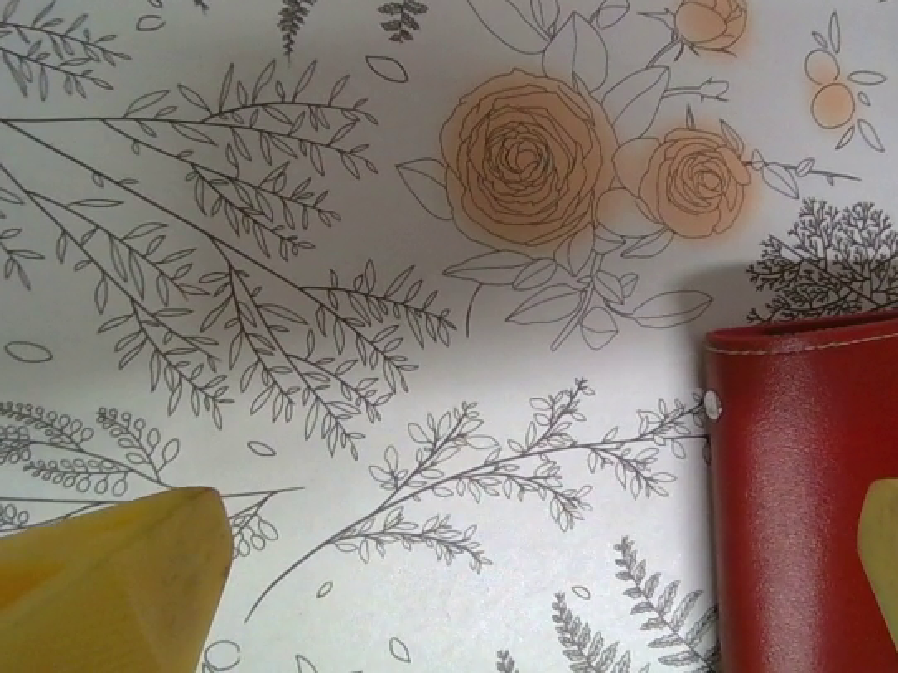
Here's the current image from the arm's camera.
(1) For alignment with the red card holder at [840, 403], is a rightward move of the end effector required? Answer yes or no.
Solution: yes
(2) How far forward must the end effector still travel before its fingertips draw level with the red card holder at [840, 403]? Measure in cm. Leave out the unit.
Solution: 4.6
